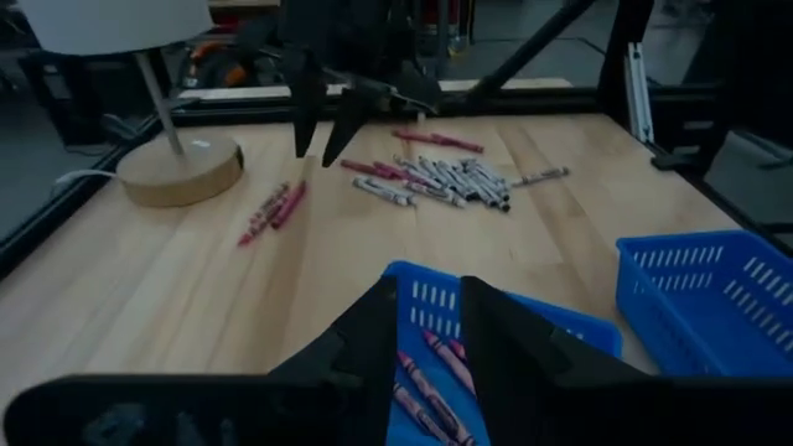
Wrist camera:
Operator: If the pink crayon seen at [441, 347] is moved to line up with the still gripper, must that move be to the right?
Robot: No
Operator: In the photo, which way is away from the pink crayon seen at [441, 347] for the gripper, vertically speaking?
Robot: up
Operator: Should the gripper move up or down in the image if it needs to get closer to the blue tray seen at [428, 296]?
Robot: down
